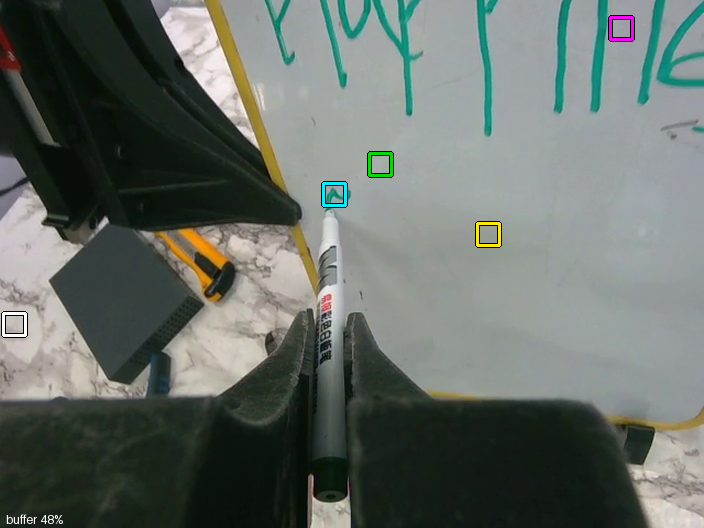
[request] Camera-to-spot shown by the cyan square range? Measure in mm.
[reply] 192 mm.
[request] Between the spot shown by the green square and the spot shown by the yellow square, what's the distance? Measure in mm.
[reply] 56 mm.
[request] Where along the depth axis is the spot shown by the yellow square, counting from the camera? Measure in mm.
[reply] 185 mm.
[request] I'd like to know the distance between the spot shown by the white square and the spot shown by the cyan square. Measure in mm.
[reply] 470 mm.
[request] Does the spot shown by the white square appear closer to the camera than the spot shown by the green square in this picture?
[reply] No.
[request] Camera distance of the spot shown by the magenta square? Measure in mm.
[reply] 120 mm.
